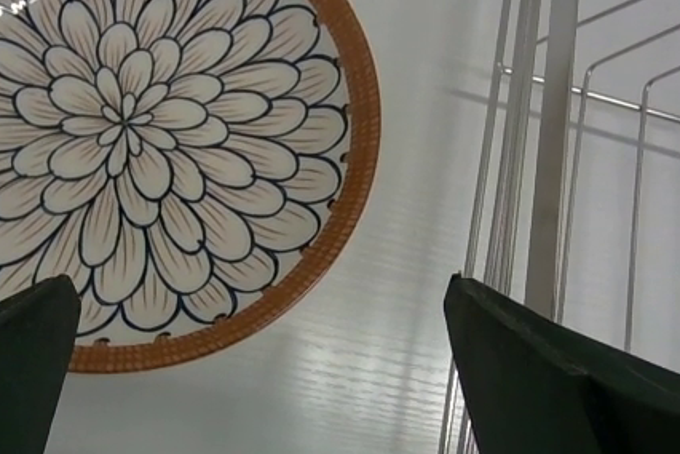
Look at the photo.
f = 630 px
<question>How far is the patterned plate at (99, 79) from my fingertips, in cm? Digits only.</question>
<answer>15.5</answer>
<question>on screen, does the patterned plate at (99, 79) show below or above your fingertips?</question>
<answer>above</answer>
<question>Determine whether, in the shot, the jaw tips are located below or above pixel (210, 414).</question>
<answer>above</answer>
